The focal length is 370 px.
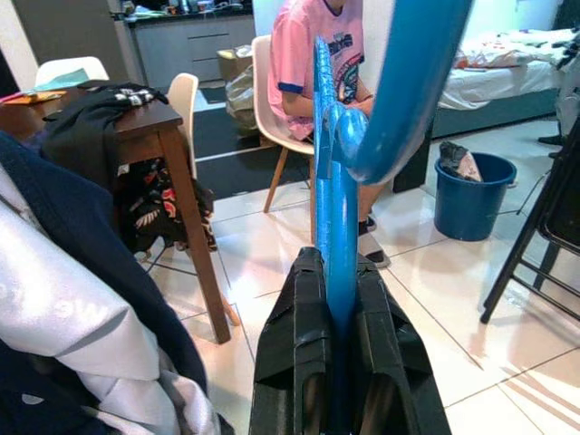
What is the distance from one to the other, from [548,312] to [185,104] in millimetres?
1111

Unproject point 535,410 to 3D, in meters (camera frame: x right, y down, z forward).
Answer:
(0.544, 0.440, 0.815)

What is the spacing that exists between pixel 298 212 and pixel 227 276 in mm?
437

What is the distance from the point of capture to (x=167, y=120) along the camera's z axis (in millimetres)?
717

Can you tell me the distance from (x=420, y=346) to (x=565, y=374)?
1.09 meters

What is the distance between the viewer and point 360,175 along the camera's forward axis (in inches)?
2.46

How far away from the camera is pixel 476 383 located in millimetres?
868

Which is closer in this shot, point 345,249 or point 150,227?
point 345,249

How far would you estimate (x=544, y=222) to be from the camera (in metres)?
0.87

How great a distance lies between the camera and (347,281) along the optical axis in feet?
0.24

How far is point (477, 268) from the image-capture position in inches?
46.61

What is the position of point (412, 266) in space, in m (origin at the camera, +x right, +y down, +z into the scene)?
(0.406, 0.181, 1.214)

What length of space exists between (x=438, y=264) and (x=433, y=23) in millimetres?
1270

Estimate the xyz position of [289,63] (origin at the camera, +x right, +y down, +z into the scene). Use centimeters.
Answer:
(-0.1, -44.9, 111.4)

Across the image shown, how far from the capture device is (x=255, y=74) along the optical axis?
131.1cm

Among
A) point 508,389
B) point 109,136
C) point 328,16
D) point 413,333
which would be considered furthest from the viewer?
point 328,16

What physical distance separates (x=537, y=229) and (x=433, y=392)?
1003 mm

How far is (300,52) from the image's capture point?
1.10 m

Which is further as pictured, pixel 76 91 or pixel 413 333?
pixel 76 91

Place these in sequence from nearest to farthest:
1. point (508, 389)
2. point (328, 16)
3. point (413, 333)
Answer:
point (413, 333)
point (508, 389)
point (328, 16)

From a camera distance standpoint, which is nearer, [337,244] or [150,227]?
[337,244]

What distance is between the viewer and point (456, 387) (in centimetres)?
86.5

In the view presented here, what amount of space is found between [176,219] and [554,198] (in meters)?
0.87
